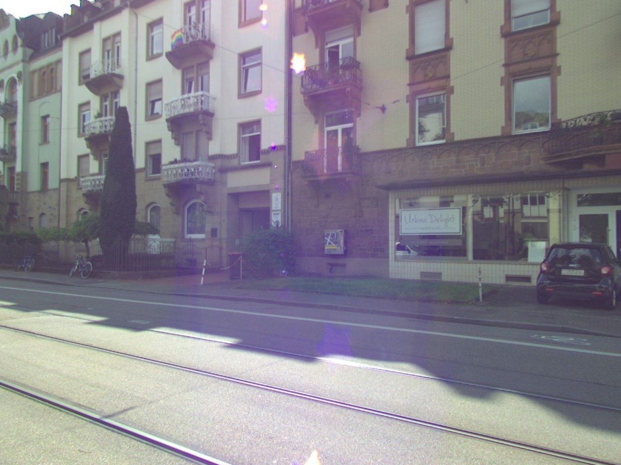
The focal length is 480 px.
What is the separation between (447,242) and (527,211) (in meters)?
5.83

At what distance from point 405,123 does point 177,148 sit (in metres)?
12.9

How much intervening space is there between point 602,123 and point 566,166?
172cm

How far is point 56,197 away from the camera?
33.2m

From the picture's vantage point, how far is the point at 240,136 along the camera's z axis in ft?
79.3

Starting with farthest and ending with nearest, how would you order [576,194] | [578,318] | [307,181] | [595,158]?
[307,181], [576,194], [595,158], [578,318]

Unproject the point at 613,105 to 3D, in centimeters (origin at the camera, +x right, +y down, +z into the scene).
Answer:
(926, -380, 1553)

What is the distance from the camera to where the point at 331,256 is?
20.6m

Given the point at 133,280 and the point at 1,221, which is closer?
the point at 133,280

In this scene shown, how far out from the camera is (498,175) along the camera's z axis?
17269 mm

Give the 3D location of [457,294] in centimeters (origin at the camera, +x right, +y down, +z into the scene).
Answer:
(384, 159, 1304)

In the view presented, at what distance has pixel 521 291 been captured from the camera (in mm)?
15153

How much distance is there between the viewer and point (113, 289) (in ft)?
56.9

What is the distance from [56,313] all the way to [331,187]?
1288cm

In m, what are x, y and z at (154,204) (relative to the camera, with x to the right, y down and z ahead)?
(-9.08, -1.57, 27.45)

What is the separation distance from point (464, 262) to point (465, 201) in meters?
2.46

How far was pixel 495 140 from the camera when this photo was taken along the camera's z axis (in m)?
17.3

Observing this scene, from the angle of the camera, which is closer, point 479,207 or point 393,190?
point 393,190

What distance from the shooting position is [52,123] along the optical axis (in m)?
33.8

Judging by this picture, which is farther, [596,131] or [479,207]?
[479,207]

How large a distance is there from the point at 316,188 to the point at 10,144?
29452mm

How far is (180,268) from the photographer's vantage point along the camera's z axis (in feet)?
83.0

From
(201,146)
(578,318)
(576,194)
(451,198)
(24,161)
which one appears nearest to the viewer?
(578,318)
